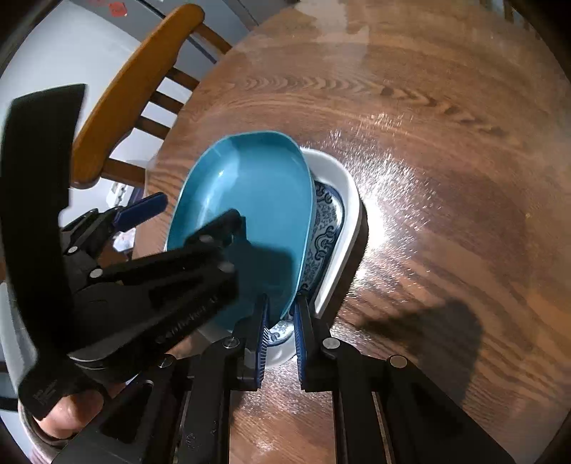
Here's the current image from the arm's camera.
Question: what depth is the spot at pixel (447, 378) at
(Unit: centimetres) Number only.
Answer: 9.1

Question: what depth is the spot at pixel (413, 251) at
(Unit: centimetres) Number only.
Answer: 11.9

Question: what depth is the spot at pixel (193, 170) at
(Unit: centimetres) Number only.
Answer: 16.4

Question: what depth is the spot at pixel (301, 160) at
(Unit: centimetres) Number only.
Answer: 12.6

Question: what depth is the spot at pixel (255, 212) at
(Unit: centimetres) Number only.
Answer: 14.7

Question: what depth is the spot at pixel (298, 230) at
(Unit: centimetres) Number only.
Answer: 12.9

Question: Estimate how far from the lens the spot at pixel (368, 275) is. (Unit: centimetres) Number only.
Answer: 12.9

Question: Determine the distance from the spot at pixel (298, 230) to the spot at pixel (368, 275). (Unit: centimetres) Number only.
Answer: 5.2

